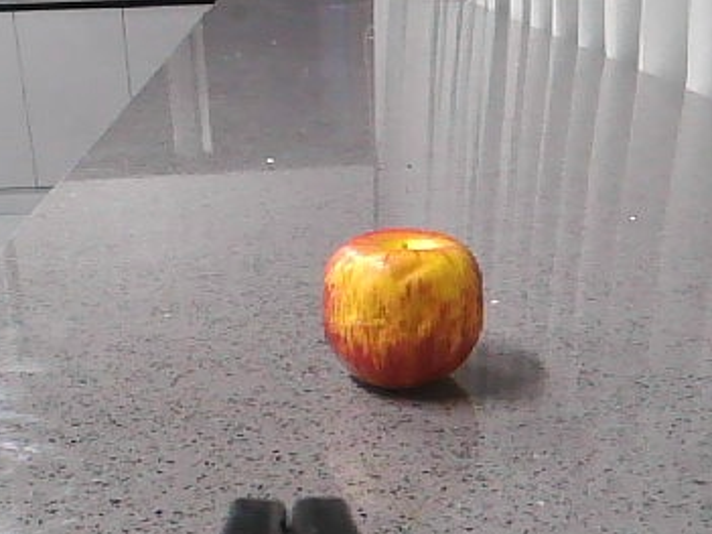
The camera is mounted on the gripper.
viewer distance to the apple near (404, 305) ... 16.5 inches
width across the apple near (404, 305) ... 2.7 inches
